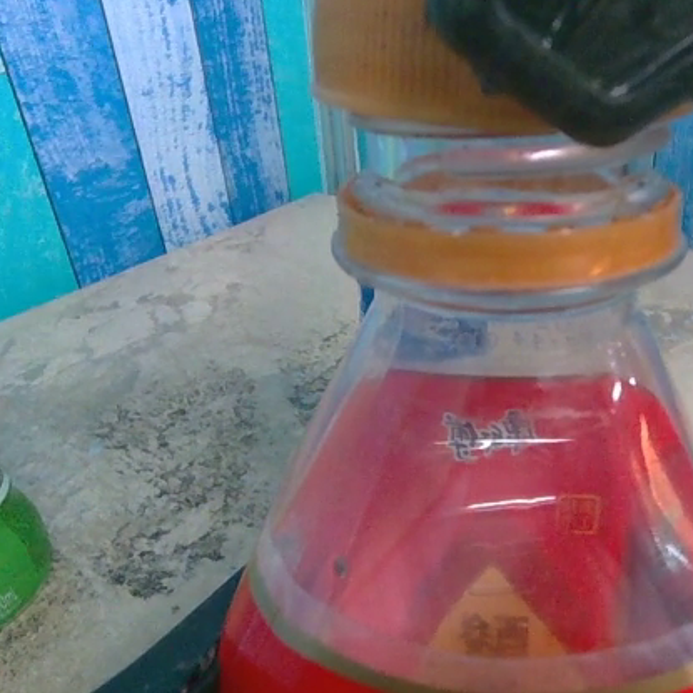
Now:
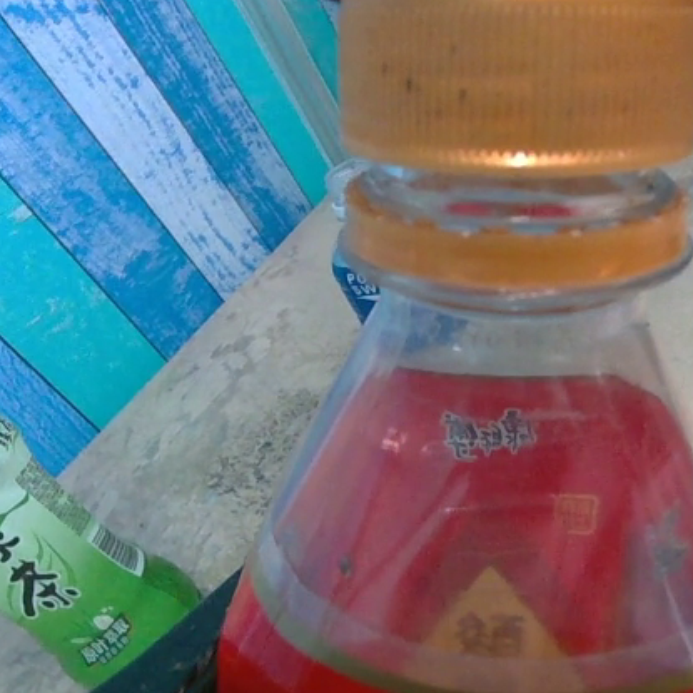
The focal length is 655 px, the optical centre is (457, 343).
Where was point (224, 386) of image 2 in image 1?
[144, 335]
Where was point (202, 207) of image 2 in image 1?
[185, 150]
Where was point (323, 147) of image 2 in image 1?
[323, 148]
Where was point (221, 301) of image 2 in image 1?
[164, 250]
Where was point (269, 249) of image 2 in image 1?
[233, 221]
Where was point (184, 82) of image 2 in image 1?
[220, 24]
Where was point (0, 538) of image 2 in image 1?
out of view
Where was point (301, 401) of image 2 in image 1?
[233, 380]
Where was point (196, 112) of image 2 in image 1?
[219, 57]
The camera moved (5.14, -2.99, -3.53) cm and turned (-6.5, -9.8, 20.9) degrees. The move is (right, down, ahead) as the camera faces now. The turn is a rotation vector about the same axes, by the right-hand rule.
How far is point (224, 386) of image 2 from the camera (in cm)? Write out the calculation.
Match in image 1: (144, 335)
Lens distortion: small
Corrected for the turn = (144, 335) rotated by (6.5, 9.8, -20.9) degrees = (274, 351)
Shift in x = 274 − 224 = 50 px
Pixels from centre = 274 − 457 = -183 px
Depth = (focal length × move right − pixels from centre × move ahead) / shift = (655 × 5.14 − (-183) × (-3.53)) / 50 = (3366.7 − 645.99) / 50 = 2720.71 / 50 = 54.4 cm
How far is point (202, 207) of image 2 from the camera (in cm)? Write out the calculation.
Match in image 1: (185, 150)
Lens distortion: small
Corrected for the turn = (185, 150) rotated by (6.5, 9.8, -20.9) degrees = (239, 171)
Shift in x = 239 − 202 = 37 px
Pixels from centre = 239 − 457 = -218 px
Depth = (focal length × move right − pixels from centre × move ahead) / shift = (655 × 5.14 − (-218) × (-3.53)) / 37 = (3366.7 − 769.54) / 37 = 2597.16 / 37 = 70.2 cm
